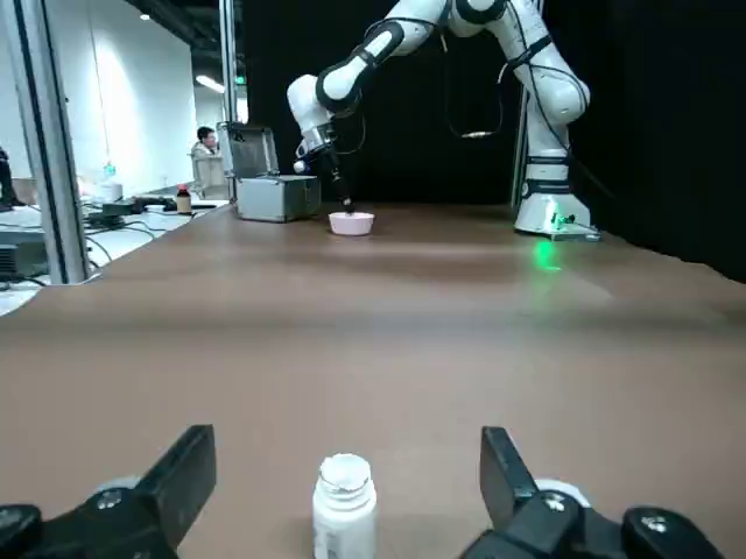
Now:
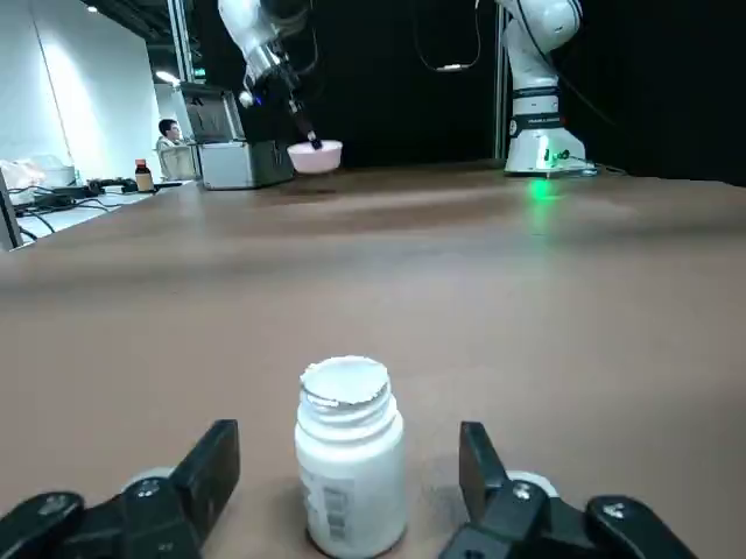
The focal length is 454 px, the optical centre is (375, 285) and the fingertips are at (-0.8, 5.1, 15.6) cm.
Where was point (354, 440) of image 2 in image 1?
[346, 509]
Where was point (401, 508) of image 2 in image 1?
[371, 550]
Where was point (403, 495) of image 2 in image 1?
[373, 541]
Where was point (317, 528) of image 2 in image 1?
[320, 556]
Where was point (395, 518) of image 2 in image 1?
[367, 555]
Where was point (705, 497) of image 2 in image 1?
out of view
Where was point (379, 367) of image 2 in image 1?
[365, 464]
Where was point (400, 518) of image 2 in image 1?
[370, 555]
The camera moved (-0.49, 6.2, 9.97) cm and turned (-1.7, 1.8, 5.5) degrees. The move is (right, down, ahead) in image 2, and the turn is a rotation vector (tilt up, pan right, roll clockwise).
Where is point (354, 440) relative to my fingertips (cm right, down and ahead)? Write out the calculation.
In image 1: (346, 509)
Lens distortion: small
With the camera's turn undone = (346, 509) rotated by (1.7, -1.8, -5.5) degrees = (353, 495)
Parallax in y = 495 - 440 = 55 px
Pixels from centre = 495 - 285 = 210 px
Depth = (focal length · move down - pixels from centre · move ahead) / parallax = (454 · 6.2 - 210 · 9.97) / 55 = (2814.8 - 2093.7) / 55 = 721.1 / 55 = 13.1 cm
Right of the camera = (x - centre x) · depth / focal length = (354 - 375) · 13.1 / 454 = -0.6 cm
Down from the camera = (y - centre y) · depth / focal length = (440 - 285) · 13.1 / 454 = 4.5 cm
Offset = (right, down, depth) - fingertips = (-0.6, 4.5, 13.1) - (-0.8, 5.1, 15.6) = (0.2, -0.6, -2.5) cm
Between the fingers? yes
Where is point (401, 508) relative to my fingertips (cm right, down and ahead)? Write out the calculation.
In image 1: (371, 550)
Lens distortion: small, but the shift is too small to rely on once the turn is undone
Depth ≈ 13.9 cm
Right of the camera = (x - centre x) · depth / focal length = (401 - 375) · 13.9 / 454 = 0.8 cm
Down from the camera = (y - centre y) · depth / focal length = (508 - 285) · 13.9 / 454 = 6.8 cm
Offset = (right, down, depth) - fingertips = (0.8, 6.8, 13.9) - (-0.8, 5.1, 15.6) = (1.6, 1.7, -1.7) cm
Between the fingers? maybe
